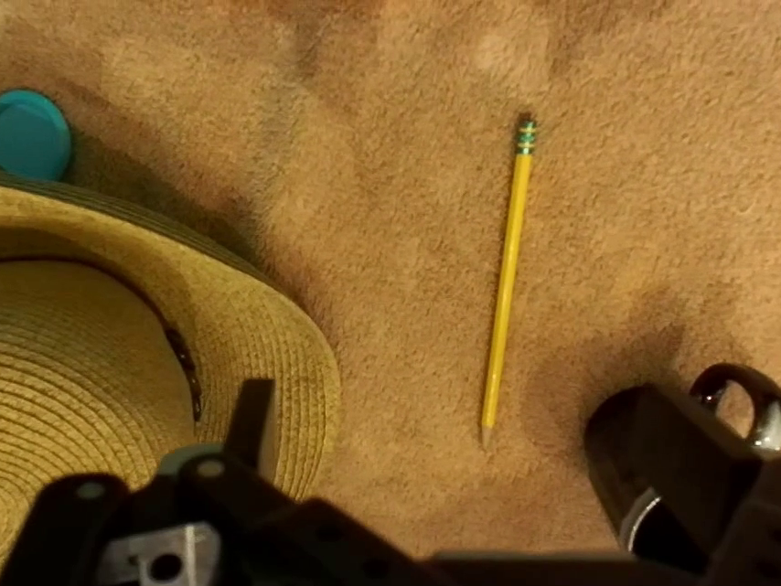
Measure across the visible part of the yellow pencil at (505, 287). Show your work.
Physical size ≈ 16.9 cm
Opposite edges: (484, 444), (528, 119)
Size in pixels = √((528 − 484)² + (444 − 119)²) = 328 px
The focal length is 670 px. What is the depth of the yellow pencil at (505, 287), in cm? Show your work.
Depth = focal length × physical size ÷ size in pixels = 670 × 16.9 ÷ 328 = 34.5 cm
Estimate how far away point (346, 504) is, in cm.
38.9
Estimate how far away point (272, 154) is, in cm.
31.2
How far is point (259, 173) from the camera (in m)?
0.317
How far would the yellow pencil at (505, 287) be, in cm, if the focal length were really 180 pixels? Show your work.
Depth = focal length × physical size ÷ size in pixels = 180 × 16.9 ÷ 328 = 9.3 cm
